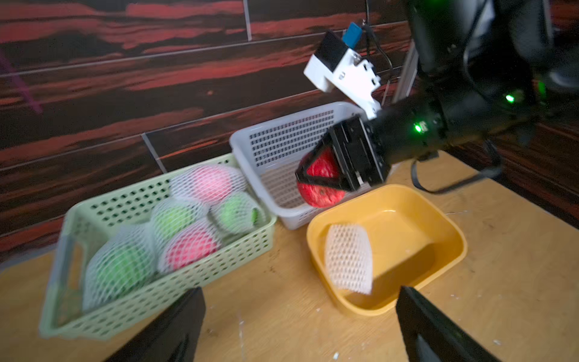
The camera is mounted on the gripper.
Check which of the surface at (169, 147) and the surface at (333, 344) is farther from the camera. surface at (169, 147)
Depth of the surface at (526, 262) from the viewer? Give it in m. Round it. Leave out the unit. 0.37
i need the depth for the surface at (345, 43)
Give it in m. Round it. Leave out the unit. 0.19
So how far is the surface at (345, 43) from the surface at (232, 175)? Give it in m. Round it. Leave out the unit. 0.29
The surface at (232, 175) is how far from the camera? Give it in m. Round it. Leave out the unit. 0.39
